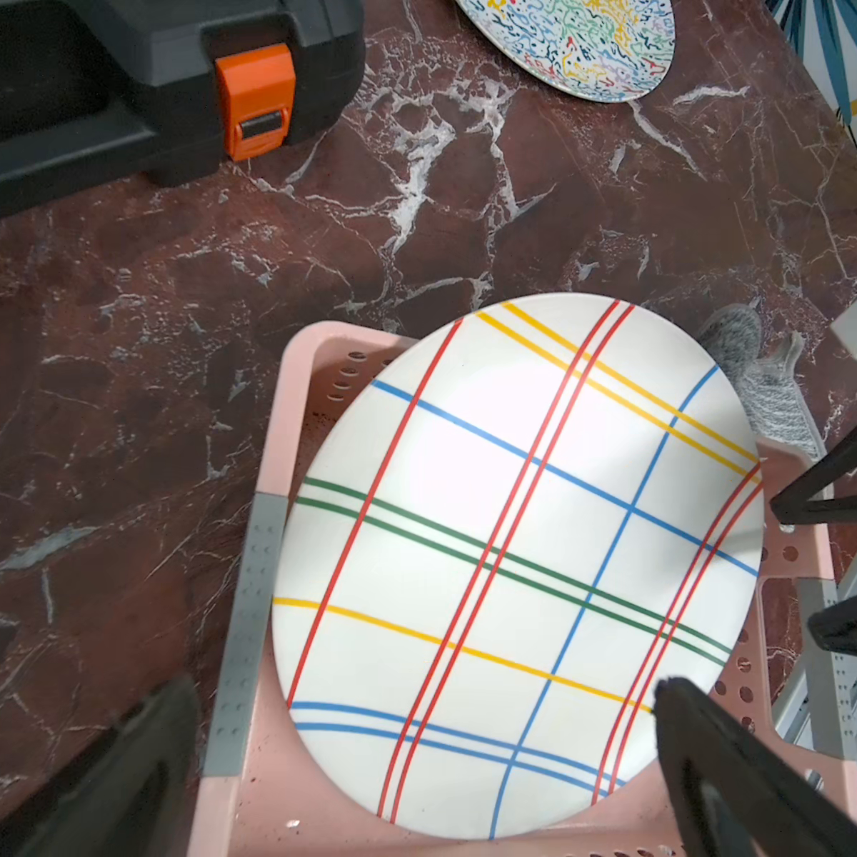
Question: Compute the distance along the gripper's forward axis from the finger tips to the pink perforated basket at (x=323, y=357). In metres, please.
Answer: 0.119 m

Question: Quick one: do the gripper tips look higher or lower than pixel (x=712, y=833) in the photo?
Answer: Higher

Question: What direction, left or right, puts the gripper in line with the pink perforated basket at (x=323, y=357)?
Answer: Left

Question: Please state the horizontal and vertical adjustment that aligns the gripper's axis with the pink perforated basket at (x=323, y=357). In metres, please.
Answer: Left: 0.039 m; up: 0.025 m

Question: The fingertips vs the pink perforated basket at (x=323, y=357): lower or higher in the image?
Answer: Lower

